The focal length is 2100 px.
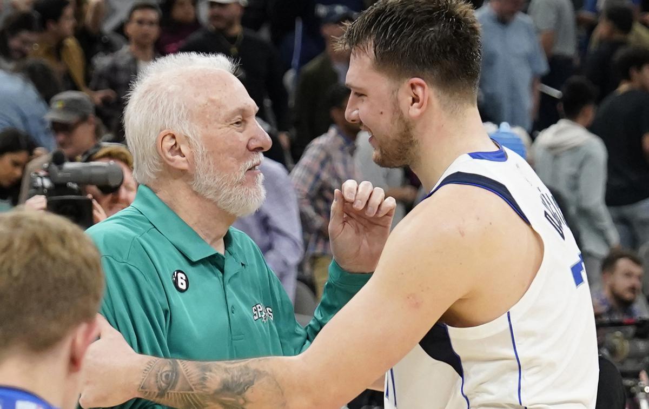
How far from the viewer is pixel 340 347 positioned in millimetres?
4953

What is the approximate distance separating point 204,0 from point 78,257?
17496mm

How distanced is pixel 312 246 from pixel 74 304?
1034cm

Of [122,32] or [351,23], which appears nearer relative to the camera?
[351,23]

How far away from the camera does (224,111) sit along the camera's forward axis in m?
6.13

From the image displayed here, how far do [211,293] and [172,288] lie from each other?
23 centimetres

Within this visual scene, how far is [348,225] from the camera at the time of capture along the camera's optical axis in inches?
251

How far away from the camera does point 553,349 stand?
5.09 metres

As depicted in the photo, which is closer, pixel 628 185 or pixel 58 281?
pixel 58 281

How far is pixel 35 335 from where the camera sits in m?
3.46

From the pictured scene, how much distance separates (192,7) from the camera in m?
19.2

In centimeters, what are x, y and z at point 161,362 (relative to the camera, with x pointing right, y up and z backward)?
(-40, -39, -511)

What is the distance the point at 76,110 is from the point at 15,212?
9522mm

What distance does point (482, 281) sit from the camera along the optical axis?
4992mm

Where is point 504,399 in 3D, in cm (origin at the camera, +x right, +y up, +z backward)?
(43, -47, -504)

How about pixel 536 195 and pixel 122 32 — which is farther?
pixel 122 32

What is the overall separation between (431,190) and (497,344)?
0.48m

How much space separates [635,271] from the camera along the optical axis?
564 inches

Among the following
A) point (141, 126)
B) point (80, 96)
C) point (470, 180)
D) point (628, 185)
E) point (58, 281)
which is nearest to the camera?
point (58, 281)

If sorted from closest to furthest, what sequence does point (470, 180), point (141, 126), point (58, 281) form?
point (58, 281), point (470, 180), point (141, 126)

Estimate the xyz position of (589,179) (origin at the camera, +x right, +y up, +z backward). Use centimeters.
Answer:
(207, 20, -1636)

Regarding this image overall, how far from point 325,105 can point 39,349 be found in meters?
13.7

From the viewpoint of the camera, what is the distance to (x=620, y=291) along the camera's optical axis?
47.1ft
